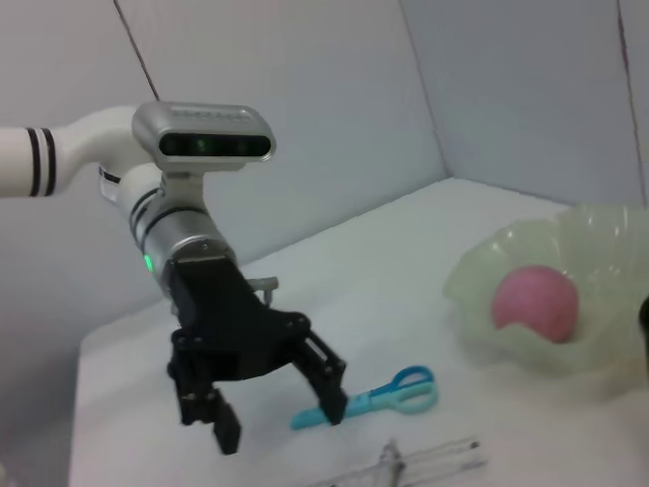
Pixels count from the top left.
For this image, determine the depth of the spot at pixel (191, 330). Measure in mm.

382 millimeters.

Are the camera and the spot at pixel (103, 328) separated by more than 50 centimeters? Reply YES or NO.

YES.

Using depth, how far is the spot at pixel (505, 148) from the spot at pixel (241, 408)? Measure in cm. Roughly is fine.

48 centimeters.

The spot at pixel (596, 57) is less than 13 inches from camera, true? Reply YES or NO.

NO.

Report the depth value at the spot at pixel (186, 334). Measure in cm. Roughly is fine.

38 centimeters.

